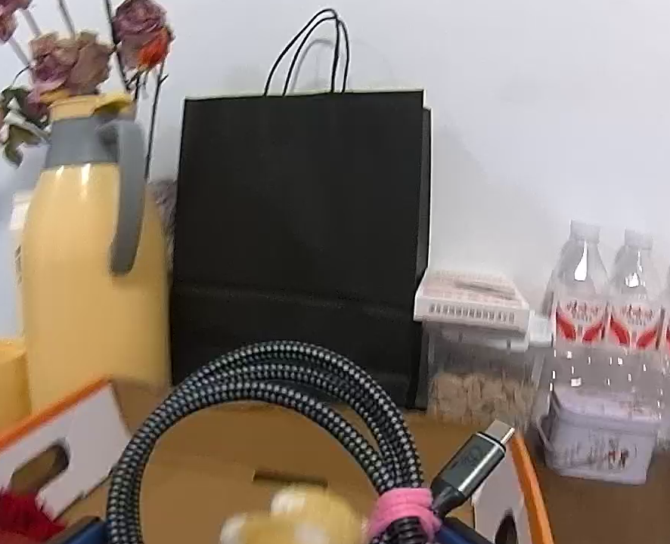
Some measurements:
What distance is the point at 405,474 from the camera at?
13.1cm.

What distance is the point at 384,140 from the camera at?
50.0cm.

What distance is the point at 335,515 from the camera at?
28.6cm.

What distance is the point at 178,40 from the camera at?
66.1cm.

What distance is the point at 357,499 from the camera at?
39.9cm.

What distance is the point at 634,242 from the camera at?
53.5cm.

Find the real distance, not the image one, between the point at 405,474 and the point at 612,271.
51.4cm.

